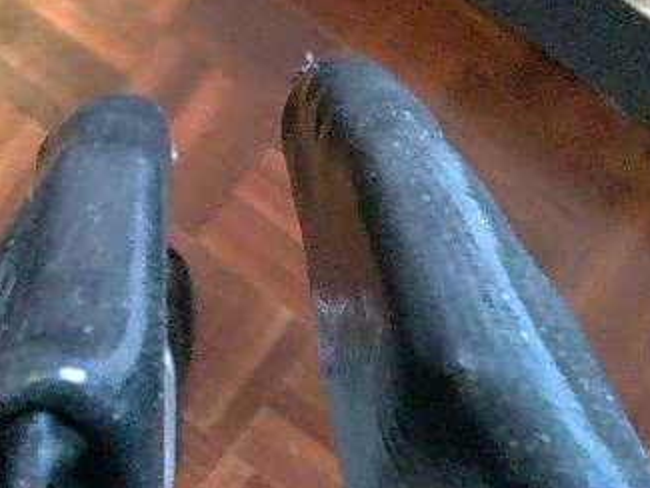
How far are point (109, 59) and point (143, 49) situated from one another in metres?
0.03

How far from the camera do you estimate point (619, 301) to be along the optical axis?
0.71 metres

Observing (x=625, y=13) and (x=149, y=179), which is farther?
(x=625, y=13)

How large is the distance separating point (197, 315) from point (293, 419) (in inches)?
4.64

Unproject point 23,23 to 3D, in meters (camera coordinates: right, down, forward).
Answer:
(-0.253, -0.185, 0.631)

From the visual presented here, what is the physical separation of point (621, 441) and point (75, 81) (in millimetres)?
636

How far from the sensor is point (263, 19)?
0.65 m

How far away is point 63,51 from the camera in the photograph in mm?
637

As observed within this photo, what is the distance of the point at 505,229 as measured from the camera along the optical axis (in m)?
0.07

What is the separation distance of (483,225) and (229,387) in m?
0.63

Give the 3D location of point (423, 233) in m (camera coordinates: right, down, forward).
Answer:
(0.007, -0.001, 0.065)

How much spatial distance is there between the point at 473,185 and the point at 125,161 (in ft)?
0.10

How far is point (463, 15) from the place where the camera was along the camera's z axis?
0.67 meters

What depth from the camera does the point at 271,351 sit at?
0.68m

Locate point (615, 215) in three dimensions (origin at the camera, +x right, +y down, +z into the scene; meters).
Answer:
(0.238, -0.026, 0.702)

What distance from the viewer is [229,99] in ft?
2.15

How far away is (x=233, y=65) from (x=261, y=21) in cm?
4.3

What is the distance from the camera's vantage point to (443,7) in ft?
2.17

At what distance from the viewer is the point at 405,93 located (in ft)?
0.27
